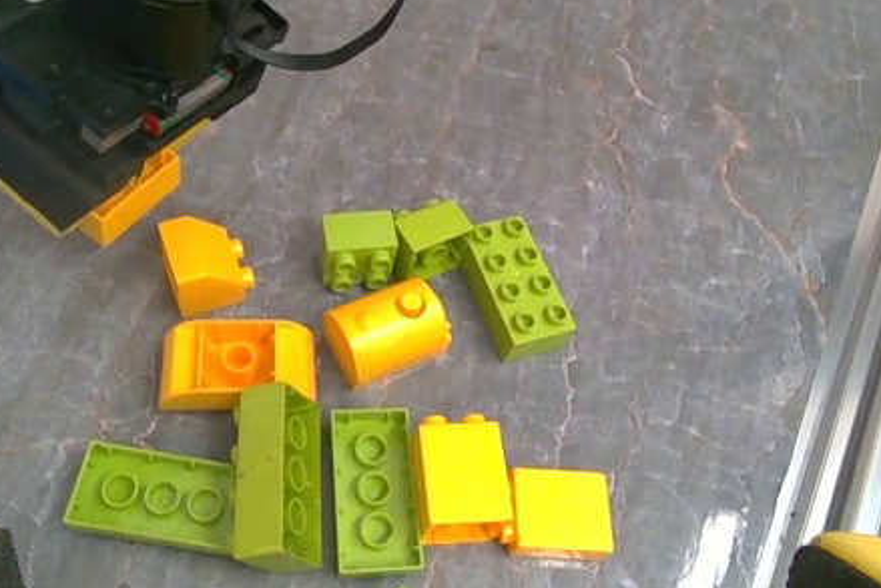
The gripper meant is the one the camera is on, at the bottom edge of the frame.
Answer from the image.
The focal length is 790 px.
[request] If the hand keeps moving straight where it points, how far until the fingertips are level with the lime green brick at (279, 438)? Report lengths in cm. Round it.
[reply] The approach depth from the fingertips to the lime green brick at (279, 438) is about 16 centimetres.
[request] lateral offset of the lime green brick at (279, 438) from the end effector's fingertips. Report lengths in cm. Round it.
[reply] Taken left-right from the claw, the lime green brick at (279, 438) is located 5 centimetres left.
